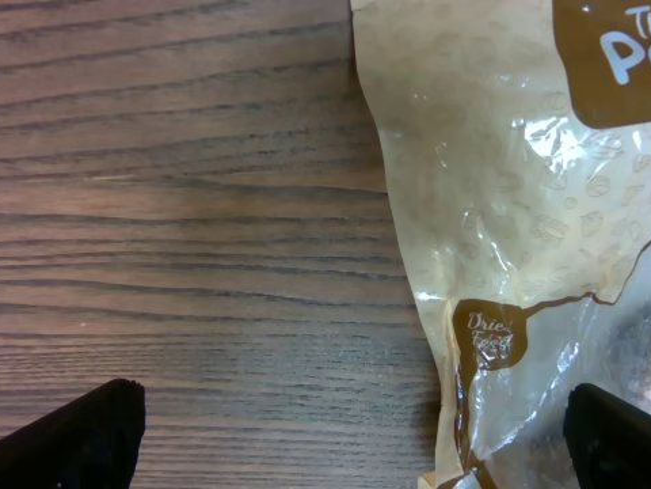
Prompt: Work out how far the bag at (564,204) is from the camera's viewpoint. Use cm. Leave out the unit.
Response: 9.6

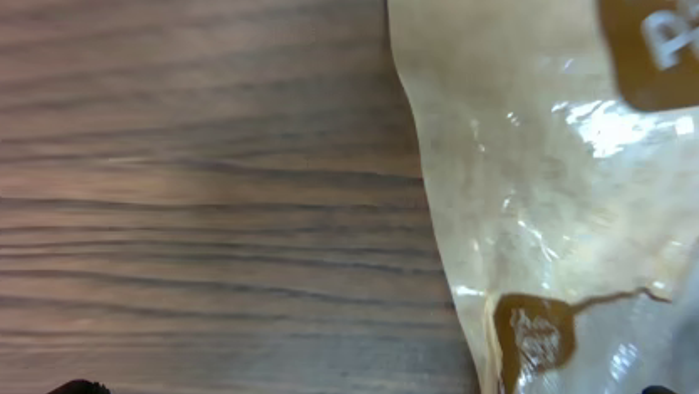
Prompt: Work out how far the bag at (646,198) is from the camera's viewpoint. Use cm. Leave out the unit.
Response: 11.4

